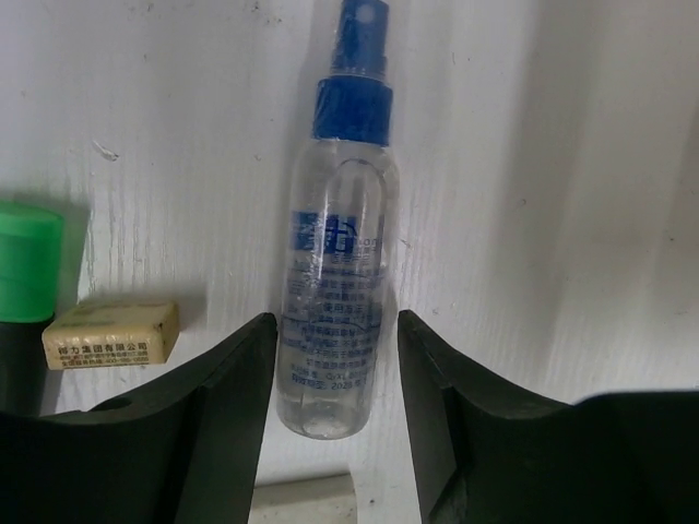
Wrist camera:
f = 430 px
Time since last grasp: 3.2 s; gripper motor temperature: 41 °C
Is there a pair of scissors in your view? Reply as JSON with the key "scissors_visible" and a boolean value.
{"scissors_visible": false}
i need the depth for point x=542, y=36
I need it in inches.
6 in.
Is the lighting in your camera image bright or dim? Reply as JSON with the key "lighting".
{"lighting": "dim"}
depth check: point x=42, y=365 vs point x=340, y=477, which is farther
Point x=340, y=477.
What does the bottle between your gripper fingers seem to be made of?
Clear plastic
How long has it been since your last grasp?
3.2 s
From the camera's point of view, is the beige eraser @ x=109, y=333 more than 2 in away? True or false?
True.
